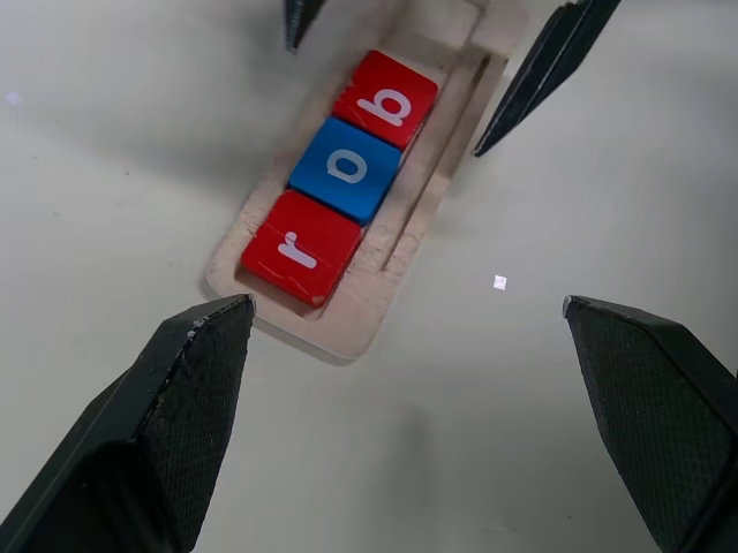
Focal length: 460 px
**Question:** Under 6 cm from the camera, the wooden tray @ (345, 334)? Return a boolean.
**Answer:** false

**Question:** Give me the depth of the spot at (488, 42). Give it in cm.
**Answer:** The distance from the camera to the spot at (488, 42) is 18.7 cm.

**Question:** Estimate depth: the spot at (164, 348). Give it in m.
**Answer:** Along the camera's viewing axis, the spot at (164, 348) is 0.069 m out.

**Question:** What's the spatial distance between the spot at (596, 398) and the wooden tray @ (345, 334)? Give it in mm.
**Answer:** The Euclidean distance from the spot at (596, 398) to the wooden tray @ (345, 334) measures 80 mm.

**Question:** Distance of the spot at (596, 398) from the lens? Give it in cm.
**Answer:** Seen from the camera, the spot at (596, 398) lies at a depth of 8.9 cm.

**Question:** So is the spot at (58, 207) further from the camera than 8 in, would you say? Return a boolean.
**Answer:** false

